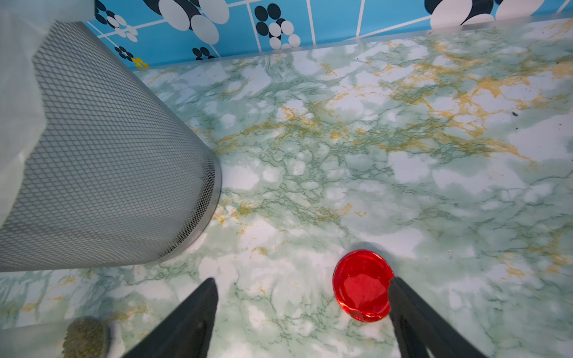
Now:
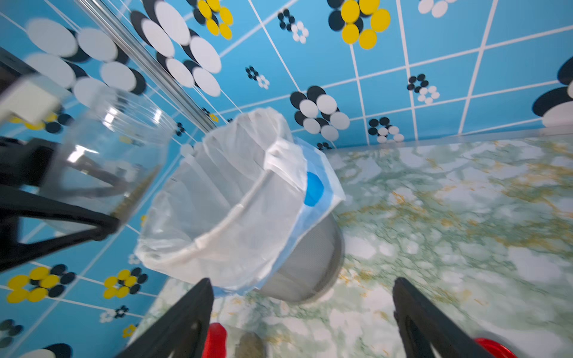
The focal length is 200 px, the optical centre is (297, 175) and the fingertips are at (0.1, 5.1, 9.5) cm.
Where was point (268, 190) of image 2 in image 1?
out of view
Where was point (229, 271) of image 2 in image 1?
out of view
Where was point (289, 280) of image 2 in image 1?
[112, 240]
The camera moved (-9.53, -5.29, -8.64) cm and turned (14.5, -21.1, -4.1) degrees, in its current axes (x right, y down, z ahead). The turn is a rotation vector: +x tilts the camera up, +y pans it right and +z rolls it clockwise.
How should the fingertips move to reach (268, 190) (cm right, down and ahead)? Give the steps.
Same point in image 1: out of view, so can't triangulate
Estimated depth: about 20.3 cm
Right of the camera = (x - centre x) * depth / focal length = (268 - 297) * 20.3 / 200 = -2.9 cm
Down from the camera = (y - centre y) * depth / focal length = (190 - 175) * 20.3 / 200 = 1.5 cm
From the fingertips = (right, down, depth) - fingertips = (-2.9, 1.5, 20.3) - (0.1, 5.1, 9.5) = (-3.0, -3.6, 10.8) cm
Is that point where the fingertips would close? no
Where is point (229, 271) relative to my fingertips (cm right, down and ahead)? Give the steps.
Same point in image 1: out of view, so can't triangulate
Estimated depth: about 22.2 cm
Right of the camera: about -7.6 cm
Down from the camera: about 10.0 cm
From the fingertips = (right, down, depth) - fingertips = (-7.6, 10.0, 22.2) - (0.1, 5.1, 9.5) = (-7.7, 4.9, 12.7) cm
Is that point where the fingertips would close? no
